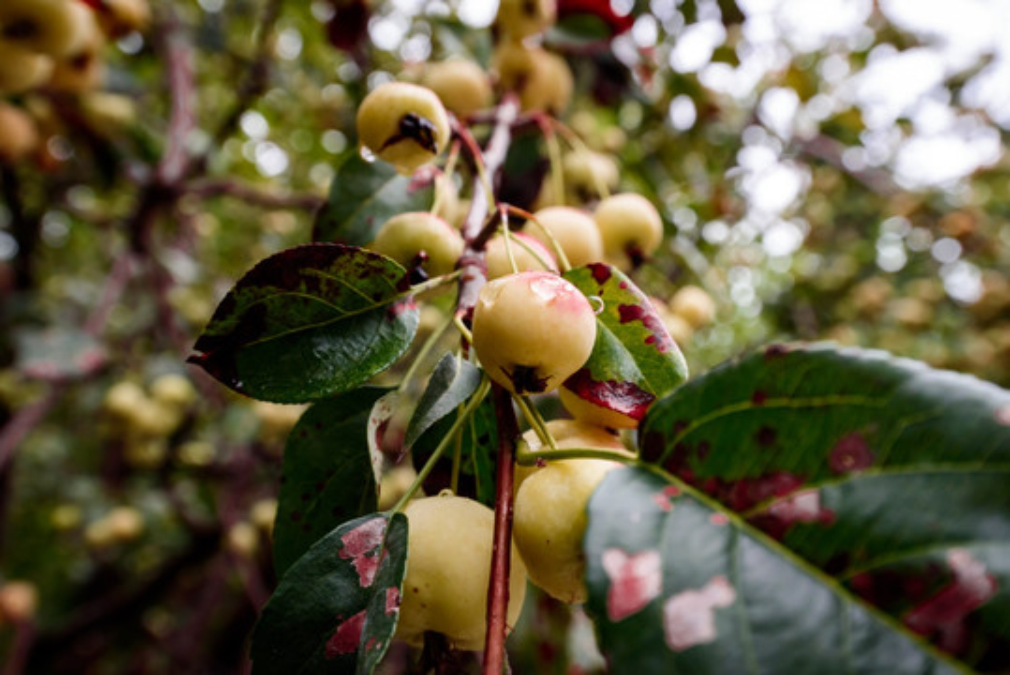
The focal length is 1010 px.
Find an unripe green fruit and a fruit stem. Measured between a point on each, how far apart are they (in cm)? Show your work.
Unripe green fruit: at (452, 572), depth ~ 16.2 cm
Fruit stem: at (443, 445), depth ~ 17.3 cm
Gap across the image ~ 1.9 cm
Depth gap = 17.3 - 16.2 = 1.1 cm
Straight-line distance = sqrt(gap across the image**2 + depth gap**2) = sqrt(1.9**2 + 1.1**2) = 2.2 cm
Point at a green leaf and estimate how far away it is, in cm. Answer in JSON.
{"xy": [310, 325], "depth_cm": 18.2}
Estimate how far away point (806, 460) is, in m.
0.143
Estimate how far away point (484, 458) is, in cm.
19.6
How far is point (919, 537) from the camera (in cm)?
13.4
